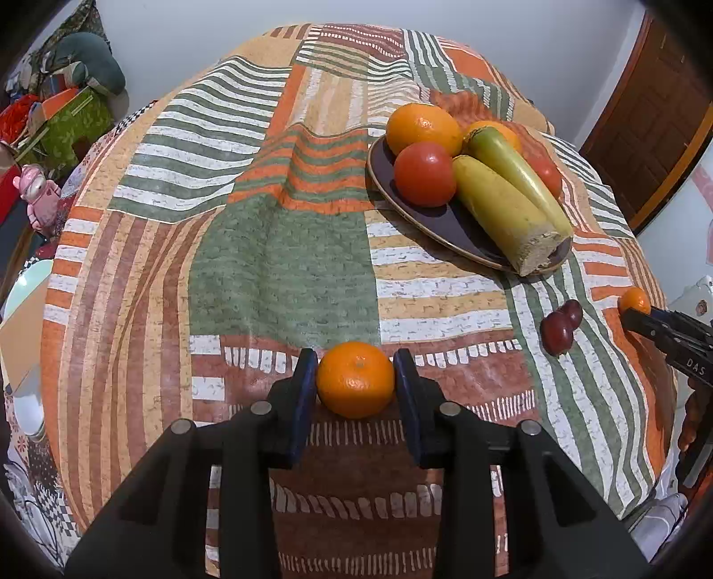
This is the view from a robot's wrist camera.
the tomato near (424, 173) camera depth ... 165 mm
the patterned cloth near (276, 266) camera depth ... 150 mm
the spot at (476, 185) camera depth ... 164 mm
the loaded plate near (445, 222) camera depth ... 179 mm
